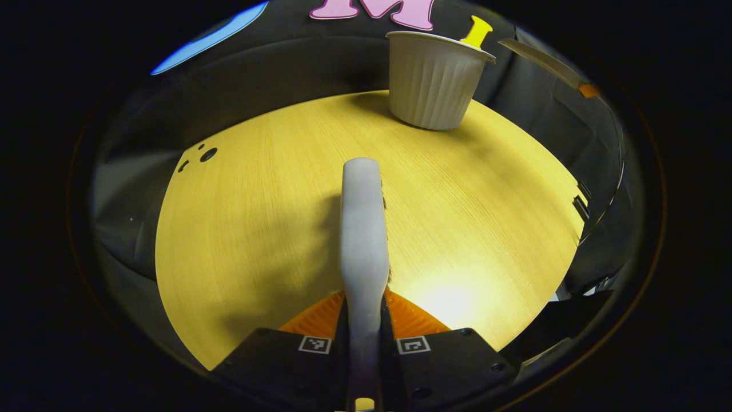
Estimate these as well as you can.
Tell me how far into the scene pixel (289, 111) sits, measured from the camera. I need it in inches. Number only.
14.3
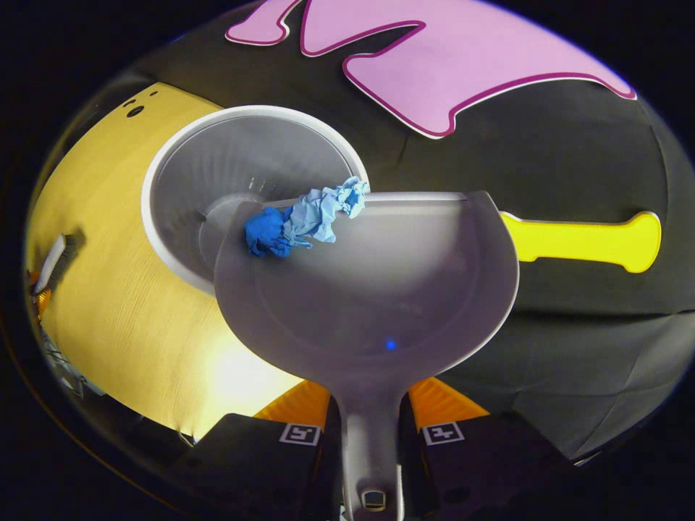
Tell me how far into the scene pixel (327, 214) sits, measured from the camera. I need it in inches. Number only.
6.8
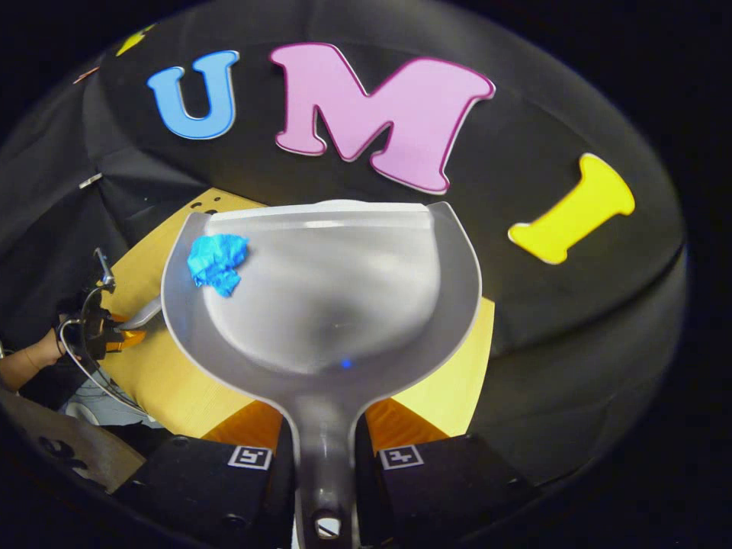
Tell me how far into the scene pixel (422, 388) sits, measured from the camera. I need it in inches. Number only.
19.1
